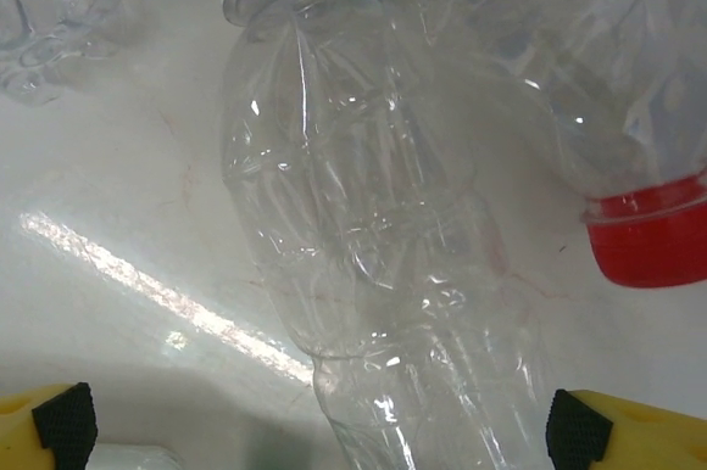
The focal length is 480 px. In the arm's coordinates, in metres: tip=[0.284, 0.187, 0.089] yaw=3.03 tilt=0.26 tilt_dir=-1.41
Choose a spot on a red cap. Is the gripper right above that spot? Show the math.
Red cap: pixel (651, 231)
Going straight down, the gripper lands at: (336, 290)
Gap right in the picture: about 0.077 m
Gap up in the picture: about 0.030 m
Picture right, in the arm's axes = (cos(yaw), sin(yaw)) = (cos(3.03), sin(3.03)) = (-0.994, 0.111)
Picture up, in the arm's axes = (-sin(yaw), cos(yaw)) = (-0.111, -0.994)
Move = gap right * picture right + gap up * picture up = 0.077 * (-0.994, 0.111) + 0.030 * (-0.111, -0.994) = (-0.080, -0.021) m
Goal = tip + move = (0.284, 0.187) + (-0.080, -0.021) = (0.204, 0.166) m
Distance to move = sqrt((-0.080)^2 + (-0.021)^2) = 0.083 m
Lined up (within 0.02 m)? 0.083 >= 0.02, so no
